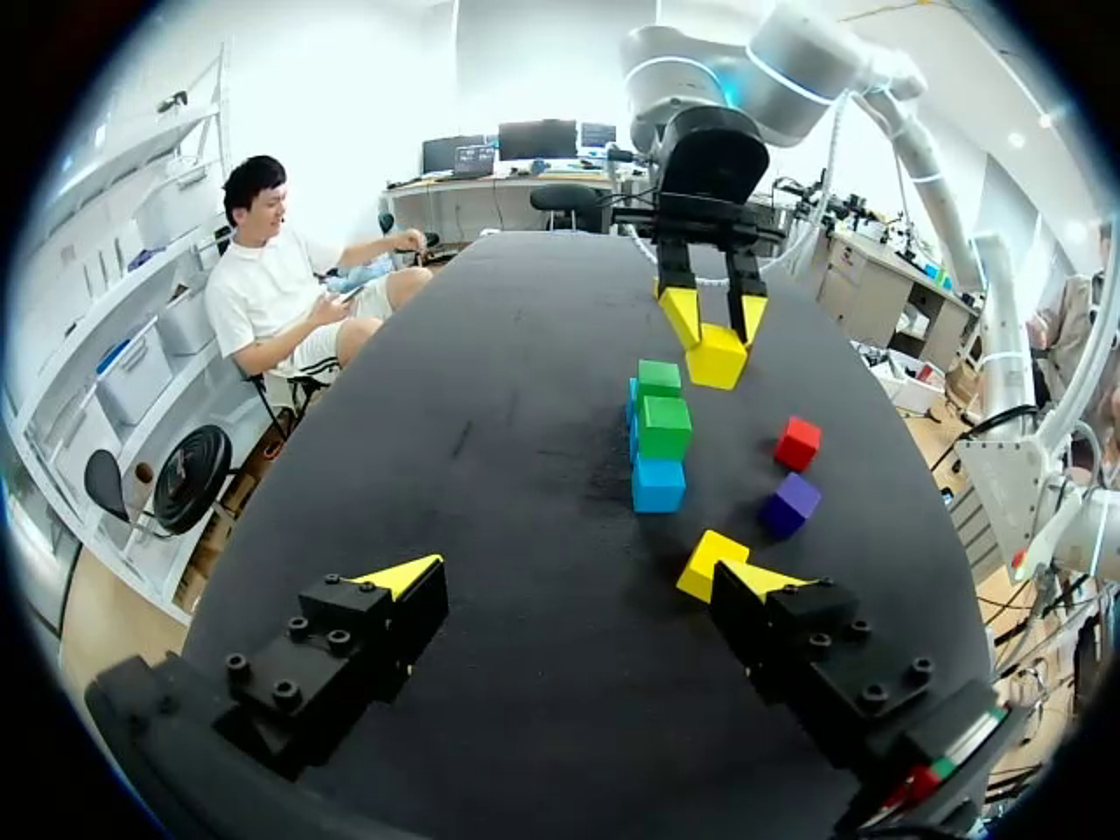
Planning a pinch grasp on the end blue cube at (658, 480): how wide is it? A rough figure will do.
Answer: 3 centimeters
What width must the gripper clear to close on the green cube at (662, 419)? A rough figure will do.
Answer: 3 centimeters
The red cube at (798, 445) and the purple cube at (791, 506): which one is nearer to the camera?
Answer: the purple cube
